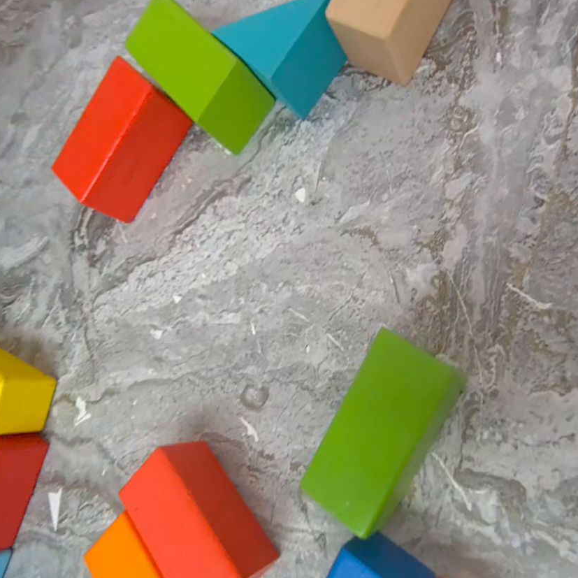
Input: Measure longest side of the red block @ (128, 135). (in centimetres)
Output: I make the red block @ (128, 135) about 5.9cm.
Input: Of the green block @ (403, 393) and the red block @ (128, 135), which is a longer way from the camera?
Output: Probably the red block.
